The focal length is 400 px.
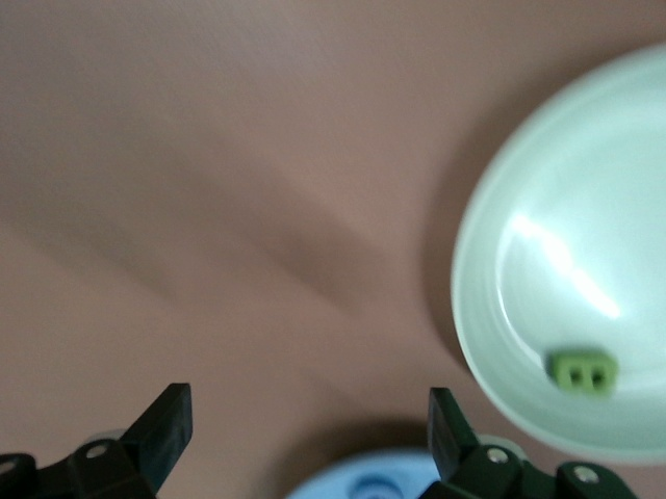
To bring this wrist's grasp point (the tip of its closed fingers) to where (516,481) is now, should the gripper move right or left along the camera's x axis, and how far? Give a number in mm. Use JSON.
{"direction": "right", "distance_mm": 54}

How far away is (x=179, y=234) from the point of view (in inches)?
8.58

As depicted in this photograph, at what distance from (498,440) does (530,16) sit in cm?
22.5

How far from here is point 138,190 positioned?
0.21m

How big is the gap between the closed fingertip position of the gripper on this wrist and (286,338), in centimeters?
7.0

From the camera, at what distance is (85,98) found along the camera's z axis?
20.2cm

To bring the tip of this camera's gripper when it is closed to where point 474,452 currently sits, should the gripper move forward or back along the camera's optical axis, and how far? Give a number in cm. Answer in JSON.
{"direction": "back", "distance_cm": 5.6}

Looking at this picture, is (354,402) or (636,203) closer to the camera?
(636,203)

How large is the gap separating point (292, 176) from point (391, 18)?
0.288 ft

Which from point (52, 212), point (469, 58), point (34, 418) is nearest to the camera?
point (469, 58)

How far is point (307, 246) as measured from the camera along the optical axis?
0.711 feet

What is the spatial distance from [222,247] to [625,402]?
0.23m

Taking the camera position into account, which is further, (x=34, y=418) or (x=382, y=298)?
(x=34, y=418)

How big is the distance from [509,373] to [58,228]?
0.841 feet

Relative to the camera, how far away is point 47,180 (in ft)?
0.70

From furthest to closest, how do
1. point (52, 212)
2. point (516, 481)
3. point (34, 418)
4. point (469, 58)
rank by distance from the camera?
point (34, 418), point (52, 212), point (469, 58), point (516, 481)

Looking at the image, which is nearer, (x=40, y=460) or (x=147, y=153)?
(x=147, y=153)

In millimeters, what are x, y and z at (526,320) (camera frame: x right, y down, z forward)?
(102, 36, 216)

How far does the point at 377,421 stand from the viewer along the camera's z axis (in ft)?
0.79

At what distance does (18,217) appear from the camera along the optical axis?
220 mm

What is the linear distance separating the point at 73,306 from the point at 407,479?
8.76 inches

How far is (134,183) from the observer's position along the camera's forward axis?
0.696 feet

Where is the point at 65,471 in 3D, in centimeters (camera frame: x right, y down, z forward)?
(-7.1, 5.7, 10.4)

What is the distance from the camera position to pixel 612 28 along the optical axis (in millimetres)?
184

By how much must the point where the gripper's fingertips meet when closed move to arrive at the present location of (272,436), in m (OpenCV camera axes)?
(-0.029, 0.050, 0.083)

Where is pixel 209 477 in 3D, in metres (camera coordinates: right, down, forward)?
(-0.082, 0.144, 0.258)

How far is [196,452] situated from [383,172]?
0.681 ft
